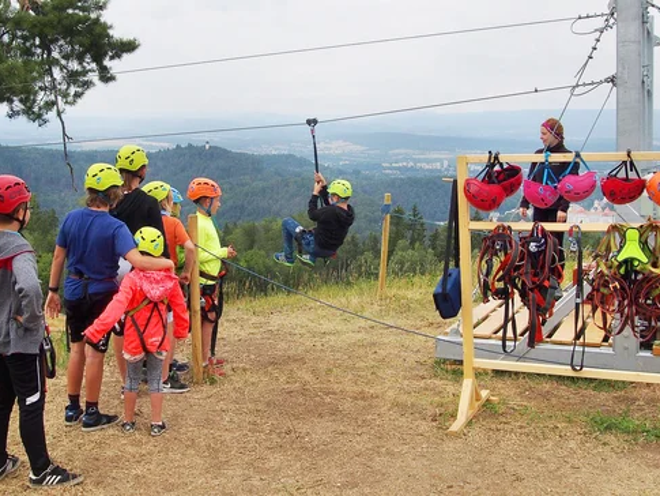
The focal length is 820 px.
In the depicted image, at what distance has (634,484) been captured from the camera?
5.11m

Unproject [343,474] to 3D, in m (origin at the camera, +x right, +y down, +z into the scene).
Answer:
(0.09, 1.44, 5.23)

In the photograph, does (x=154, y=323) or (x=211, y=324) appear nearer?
(x=154, y=323)

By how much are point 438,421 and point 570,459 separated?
3.64 feet

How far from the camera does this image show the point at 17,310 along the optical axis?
15.1ft

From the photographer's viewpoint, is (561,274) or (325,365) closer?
(561,274)

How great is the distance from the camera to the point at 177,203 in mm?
7013

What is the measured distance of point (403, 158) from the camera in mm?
54104

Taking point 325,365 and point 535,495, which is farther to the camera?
point 325,365

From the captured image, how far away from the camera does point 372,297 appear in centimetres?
1255

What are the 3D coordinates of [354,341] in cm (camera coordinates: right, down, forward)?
(28, 107, 949)

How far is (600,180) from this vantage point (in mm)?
5816

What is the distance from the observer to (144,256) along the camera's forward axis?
5386 mm

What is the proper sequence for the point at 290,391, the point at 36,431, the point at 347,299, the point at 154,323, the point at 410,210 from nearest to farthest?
the point at 36,431 → the point at 154,323 → the point at 290,391 → the point at 347,299 → the point at 410,210

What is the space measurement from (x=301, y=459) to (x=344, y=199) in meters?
3.26

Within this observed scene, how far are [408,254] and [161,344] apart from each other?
1492 inches

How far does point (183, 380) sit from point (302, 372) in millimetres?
1217

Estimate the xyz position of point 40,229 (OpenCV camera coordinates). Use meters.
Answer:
(-25.62, -1.62, 71.74)

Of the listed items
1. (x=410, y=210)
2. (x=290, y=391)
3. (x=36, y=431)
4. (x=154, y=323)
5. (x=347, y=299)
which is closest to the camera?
(x=36, y=431)

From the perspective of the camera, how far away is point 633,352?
7412 mm

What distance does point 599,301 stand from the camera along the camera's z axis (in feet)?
20.2

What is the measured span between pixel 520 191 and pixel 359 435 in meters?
2.23

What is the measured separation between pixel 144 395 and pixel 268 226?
65.9 metres
